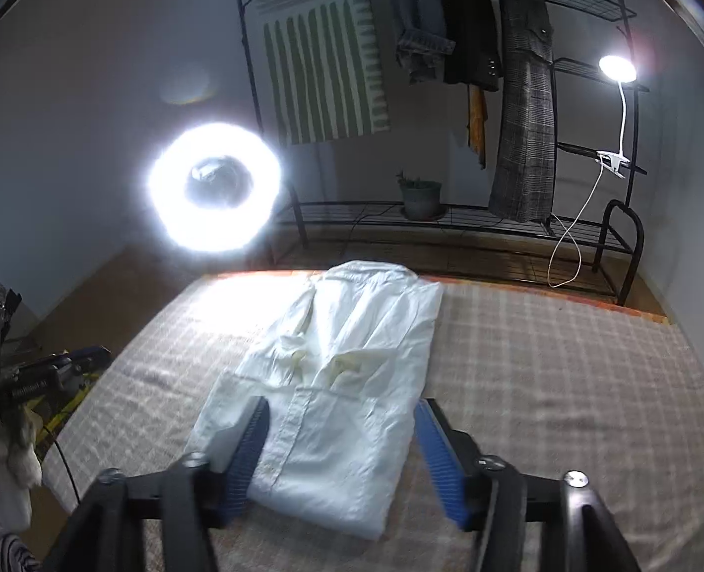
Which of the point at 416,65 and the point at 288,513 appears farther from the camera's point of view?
the point at 416,65

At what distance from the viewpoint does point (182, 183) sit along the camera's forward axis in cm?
59.2

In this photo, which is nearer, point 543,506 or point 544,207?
point 543,506

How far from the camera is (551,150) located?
0.748 metres

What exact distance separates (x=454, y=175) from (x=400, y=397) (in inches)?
51.76

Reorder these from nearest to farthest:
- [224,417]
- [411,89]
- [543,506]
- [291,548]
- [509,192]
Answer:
1. [543,506]
2. [291,548]
3. [224,417]
4. [509,192]
5. [411,89]

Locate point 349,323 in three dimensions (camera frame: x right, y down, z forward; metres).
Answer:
(-0.004, 0.058, 0.470)

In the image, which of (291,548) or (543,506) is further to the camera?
(291,548)

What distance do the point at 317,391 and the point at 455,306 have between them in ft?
0.960

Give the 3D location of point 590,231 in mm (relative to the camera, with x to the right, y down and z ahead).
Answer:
(1164, -300, 1154)

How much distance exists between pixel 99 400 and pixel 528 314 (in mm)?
827

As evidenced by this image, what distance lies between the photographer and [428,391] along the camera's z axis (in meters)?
0.372

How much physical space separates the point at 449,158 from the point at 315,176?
0.697 meters

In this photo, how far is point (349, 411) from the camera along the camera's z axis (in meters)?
0.308

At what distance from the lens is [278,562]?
20.5cm

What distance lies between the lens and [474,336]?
0.441 meters

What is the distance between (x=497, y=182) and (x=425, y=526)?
2.867 feet

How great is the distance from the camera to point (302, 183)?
5.231 ft

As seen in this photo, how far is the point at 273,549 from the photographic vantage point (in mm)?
217

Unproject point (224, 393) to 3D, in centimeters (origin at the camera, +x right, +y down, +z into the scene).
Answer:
(-17.3, 14.5, 37.5)

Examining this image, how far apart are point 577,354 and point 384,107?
0.992 m

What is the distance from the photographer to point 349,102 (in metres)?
0.983

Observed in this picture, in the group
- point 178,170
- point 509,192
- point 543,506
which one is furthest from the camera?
point 509,192
